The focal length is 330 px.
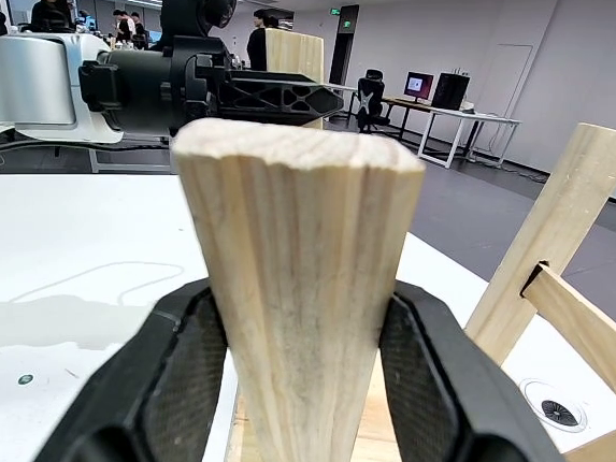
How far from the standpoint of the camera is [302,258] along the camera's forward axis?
0.223ft

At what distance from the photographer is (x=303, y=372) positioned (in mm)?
84

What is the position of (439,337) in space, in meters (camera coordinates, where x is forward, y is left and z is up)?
(0.067, -0.027, -0.022)

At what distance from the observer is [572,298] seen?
0.16 m

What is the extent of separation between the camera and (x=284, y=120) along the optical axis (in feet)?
0.64

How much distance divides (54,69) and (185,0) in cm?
8.7

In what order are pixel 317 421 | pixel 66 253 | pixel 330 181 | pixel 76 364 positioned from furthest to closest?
pixel 66 253 > pixel 76 364 > pixel 317 421 > pixel 330 181

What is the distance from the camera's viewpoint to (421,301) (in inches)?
3.04

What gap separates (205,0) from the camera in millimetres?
196

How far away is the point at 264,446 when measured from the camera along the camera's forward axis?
109 mm

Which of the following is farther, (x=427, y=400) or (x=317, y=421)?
(x=317, y=421)

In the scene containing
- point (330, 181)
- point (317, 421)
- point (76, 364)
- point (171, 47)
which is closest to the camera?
point (330, 181)

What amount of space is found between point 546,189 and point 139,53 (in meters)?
0.23

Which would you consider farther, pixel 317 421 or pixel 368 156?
pixel 317 421

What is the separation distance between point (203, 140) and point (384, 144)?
0.04 m

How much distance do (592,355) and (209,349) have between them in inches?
6.85

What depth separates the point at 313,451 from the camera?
0.345 feet

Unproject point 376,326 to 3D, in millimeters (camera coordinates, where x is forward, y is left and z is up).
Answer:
(83, -18, -25)

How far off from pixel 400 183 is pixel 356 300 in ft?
0.09

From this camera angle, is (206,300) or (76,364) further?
(76,364)

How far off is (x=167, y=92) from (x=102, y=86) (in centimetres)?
3.5

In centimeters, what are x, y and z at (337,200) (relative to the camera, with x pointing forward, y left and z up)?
(6.3, -0.6, 0.6)

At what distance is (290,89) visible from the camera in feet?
0.62
